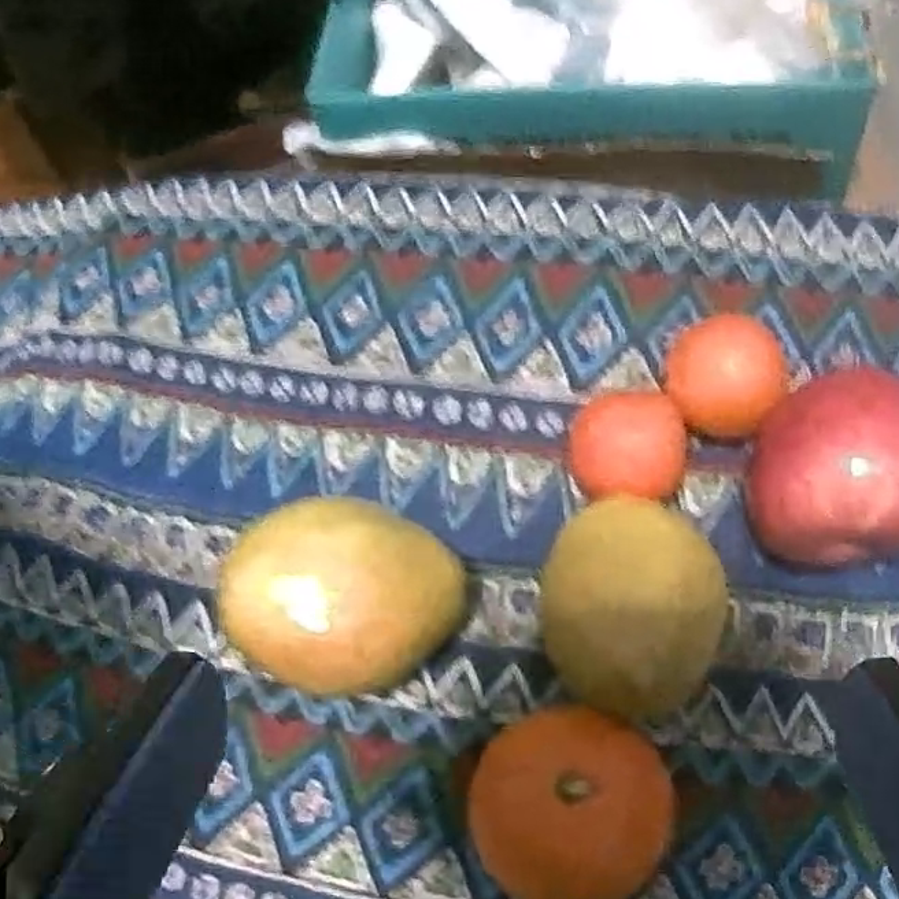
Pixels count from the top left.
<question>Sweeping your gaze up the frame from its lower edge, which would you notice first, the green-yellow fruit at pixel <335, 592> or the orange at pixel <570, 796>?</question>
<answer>the orange</answer>
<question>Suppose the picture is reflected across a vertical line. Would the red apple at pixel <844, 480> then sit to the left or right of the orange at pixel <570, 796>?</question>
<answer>left</answer>
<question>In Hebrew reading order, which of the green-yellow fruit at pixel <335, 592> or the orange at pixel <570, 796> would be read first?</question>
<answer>the orange</answer>
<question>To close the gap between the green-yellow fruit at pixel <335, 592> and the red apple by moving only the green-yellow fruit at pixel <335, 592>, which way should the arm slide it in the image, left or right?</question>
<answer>right</answer>
